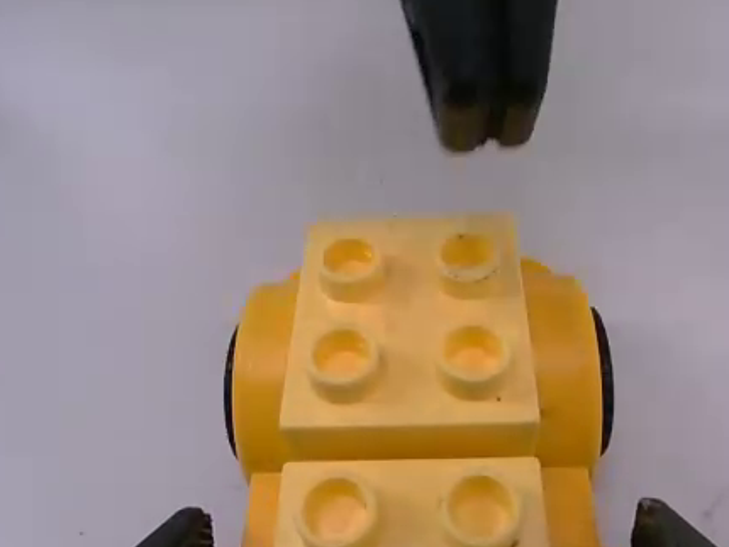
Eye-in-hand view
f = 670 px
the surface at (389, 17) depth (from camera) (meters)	0.217
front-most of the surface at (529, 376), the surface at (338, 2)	surface at (529, 376)
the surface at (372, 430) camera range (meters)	0.081
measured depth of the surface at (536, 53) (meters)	0.061
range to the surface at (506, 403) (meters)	0.080
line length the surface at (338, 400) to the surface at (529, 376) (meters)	0.024
